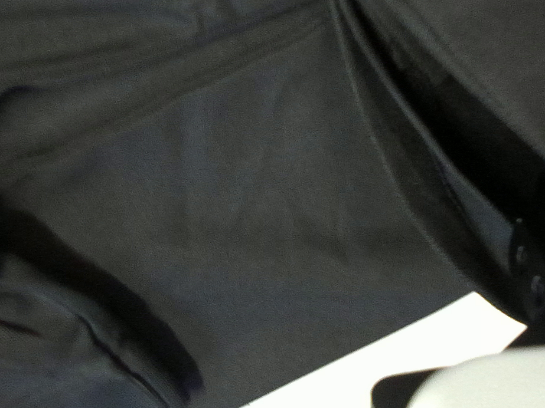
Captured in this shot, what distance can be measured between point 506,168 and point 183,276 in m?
0.117

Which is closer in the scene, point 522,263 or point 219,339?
point 522,263

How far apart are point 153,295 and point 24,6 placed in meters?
0.101

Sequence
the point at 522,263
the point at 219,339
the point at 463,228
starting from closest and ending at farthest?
the point at 522,263 → the point at 463,228 → the point at 219,339

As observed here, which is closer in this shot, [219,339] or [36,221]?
[36,221]

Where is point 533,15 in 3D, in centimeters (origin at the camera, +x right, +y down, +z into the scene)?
(5.8, -4.2, 13.4)

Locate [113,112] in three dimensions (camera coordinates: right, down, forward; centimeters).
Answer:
(-4.8, -2.8, 19.3)

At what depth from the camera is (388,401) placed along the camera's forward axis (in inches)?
3.91

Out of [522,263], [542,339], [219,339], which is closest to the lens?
[542,339]

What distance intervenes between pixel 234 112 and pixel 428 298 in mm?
108

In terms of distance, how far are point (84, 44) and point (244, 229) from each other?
0.254 feet

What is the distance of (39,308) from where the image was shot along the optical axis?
0.200 m

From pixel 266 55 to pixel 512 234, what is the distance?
3.62 inches

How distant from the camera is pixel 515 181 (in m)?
0.153

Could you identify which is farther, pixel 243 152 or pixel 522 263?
pixel 243 152

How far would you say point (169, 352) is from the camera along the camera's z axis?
0.234m

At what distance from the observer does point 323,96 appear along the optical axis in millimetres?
201

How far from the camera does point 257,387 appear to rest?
247 millimetres

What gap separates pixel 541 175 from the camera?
0.490 ft

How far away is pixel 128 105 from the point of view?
0.193 m

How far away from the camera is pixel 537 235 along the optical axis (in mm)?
137

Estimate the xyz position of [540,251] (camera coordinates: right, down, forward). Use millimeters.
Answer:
(58, 10, 131)

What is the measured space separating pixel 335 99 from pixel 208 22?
4.7 centimetres
